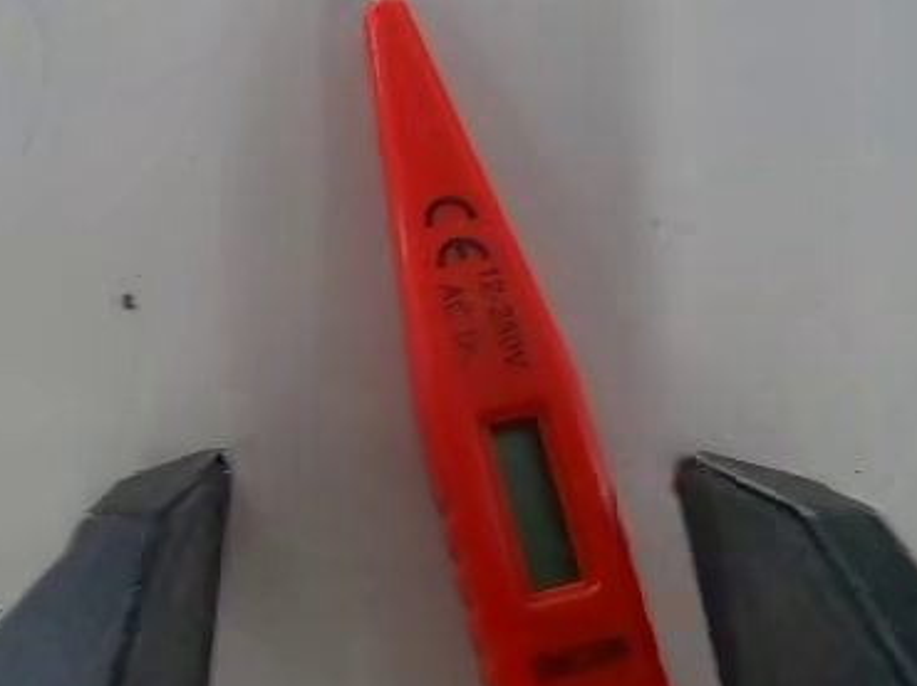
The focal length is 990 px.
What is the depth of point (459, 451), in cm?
9.5
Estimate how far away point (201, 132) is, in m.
0.105
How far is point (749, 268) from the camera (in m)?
0.114
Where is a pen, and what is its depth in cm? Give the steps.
Location: (509, 479)
Endpoints: (424, 448), (583, 407)
Apparent size = √((583 - 424)² + (448 - 407)²) = 164 px
Physical size ≈ 1.6 cm
Depth = focal length · physical size / apparent size = 990 · 1.6 / 164 = 9.7 cm
